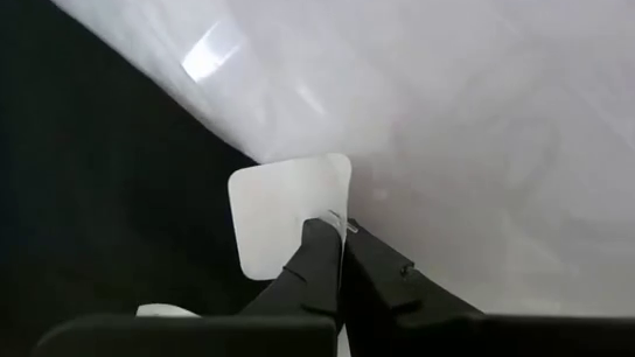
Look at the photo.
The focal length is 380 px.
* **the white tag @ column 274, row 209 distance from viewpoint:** 12.7 centimeters
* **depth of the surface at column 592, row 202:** 10.8 centimeters
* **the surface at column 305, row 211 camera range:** 12.5 centimeters
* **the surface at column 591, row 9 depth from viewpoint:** 10.4 centimeters
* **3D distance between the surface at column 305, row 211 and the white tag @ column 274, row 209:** 1.1 centimeters
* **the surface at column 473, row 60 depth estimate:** 11.3 centimeters
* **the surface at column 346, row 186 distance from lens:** 12.1 centimeters
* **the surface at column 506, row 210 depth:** 11.3 centimeters
